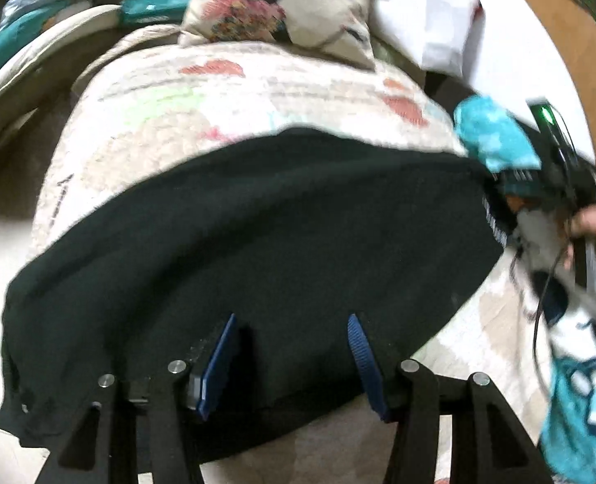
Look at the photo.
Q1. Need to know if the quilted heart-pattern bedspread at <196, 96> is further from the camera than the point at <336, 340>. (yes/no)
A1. yes

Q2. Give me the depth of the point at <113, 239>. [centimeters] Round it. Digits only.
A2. 13

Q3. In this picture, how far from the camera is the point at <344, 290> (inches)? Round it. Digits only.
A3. 6

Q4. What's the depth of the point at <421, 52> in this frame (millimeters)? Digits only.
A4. 409

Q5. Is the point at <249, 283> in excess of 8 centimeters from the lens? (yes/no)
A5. yes

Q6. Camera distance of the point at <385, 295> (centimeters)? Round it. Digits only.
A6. 16

